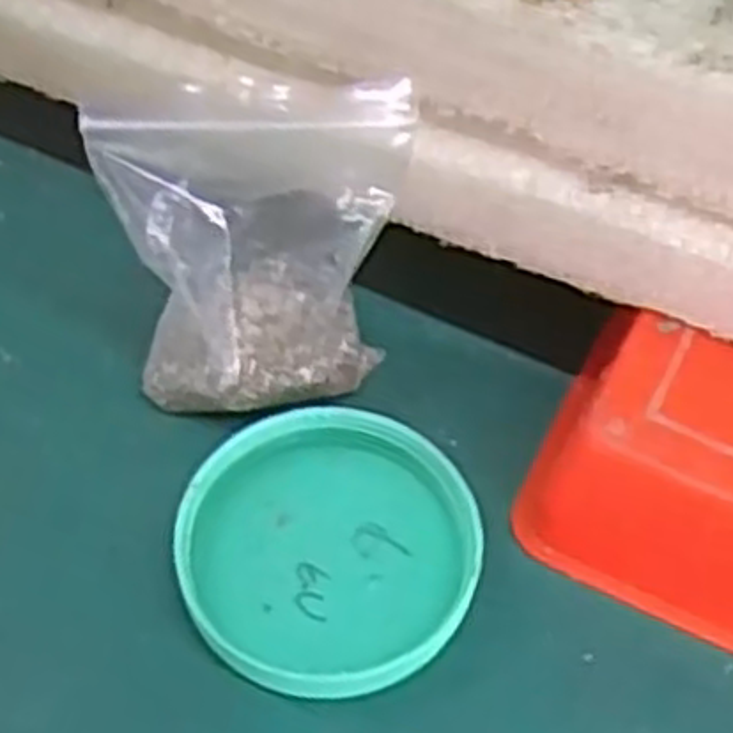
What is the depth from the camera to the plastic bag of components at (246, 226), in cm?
27.0
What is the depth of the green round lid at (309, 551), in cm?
27.0
